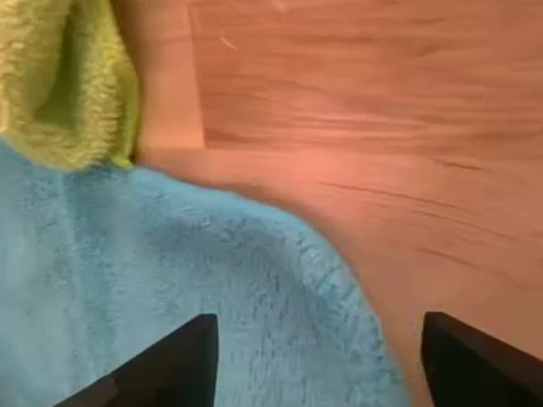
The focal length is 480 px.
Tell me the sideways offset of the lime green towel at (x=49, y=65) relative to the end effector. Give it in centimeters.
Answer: left by 7.5 centimeters
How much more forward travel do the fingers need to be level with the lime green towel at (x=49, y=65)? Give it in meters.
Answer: 0.044 meters
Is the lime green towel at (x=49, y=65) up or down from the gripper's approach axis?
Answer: up
